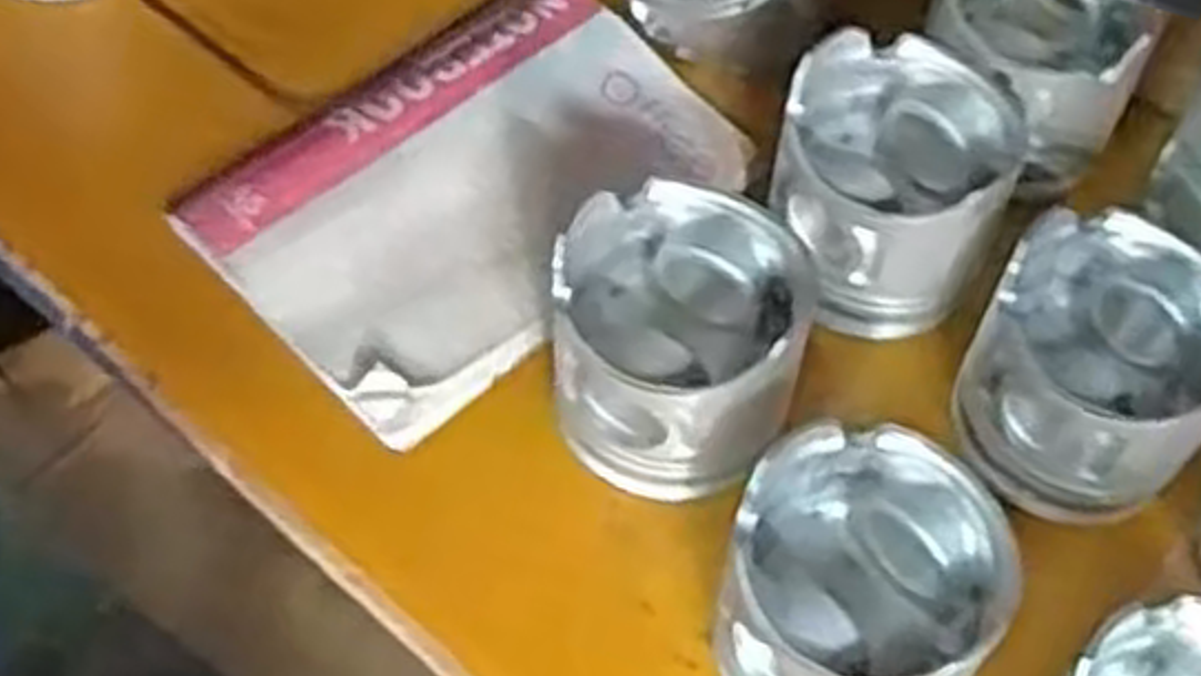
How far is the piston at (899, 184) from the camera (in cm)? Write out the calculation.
Opposite edges: (901, 35), (901, 339)
Physical size ≈ 12.0 cm
Size in pixels = 339 − 35 = 304 px
Focal length ≈ 1540 px
Depth = focal length × physical size ÷ size in pixels = 1540 × 12.0 ÷ 304 = 60.8 cm
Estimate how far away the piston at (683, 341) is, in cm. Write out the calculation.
Opposite edges: (683, 181), (683, 503)
Physical size ≈ 11.8 cm
Size in pixels = 503 − 181 = 322 px
Depth = focal length × physical size ÷ size in pixels = 1540 × 11.8 ÷ 322 = 56.4 cm
